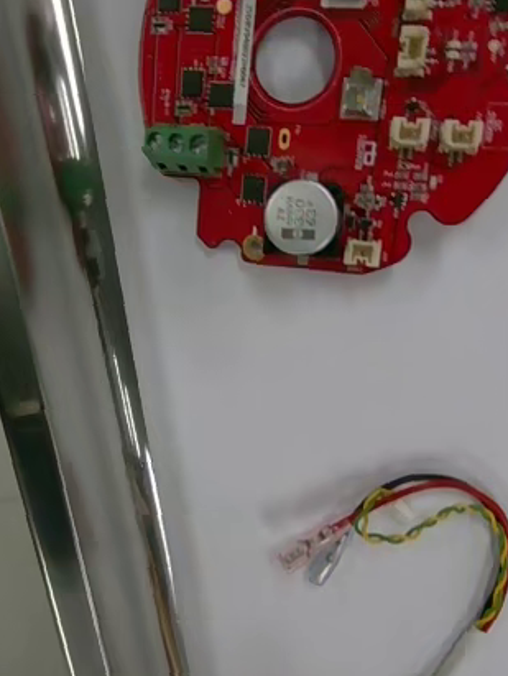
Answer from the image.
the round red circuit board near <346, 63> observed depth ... 151 millimeters
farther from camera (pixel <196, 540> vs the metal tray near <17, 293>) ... Pixel <196, 540>
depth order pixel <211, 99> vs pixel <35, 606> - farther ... Pixel <35, 606>
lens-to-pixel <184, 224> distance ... 166 millimeters
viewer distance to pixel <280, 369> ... 172 millimeters
